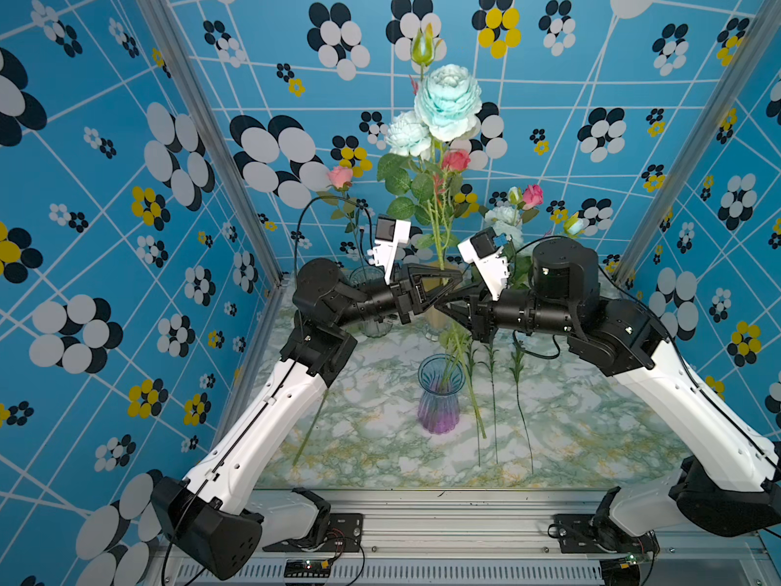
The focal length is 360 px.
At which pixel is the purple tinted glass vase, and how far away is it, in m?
(439, 411), 0.910 m
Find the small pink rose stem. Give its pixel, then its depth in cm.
(533, 195), 78.8 cm
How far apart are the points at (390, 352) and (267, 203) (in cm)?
56.4
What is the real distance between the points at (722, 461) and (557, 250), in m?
0.30
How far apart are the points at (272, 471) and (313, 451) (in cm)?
9.7
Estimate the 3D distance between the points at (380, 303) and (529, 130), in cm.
66.9
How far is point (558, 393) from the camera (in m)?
0.96
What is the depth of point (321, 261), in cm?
46.2
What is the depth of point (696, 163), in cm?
91.4
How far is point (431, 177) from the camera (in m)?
0.46
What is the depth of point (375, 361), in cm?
102.0
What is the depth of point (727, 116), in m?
0.82
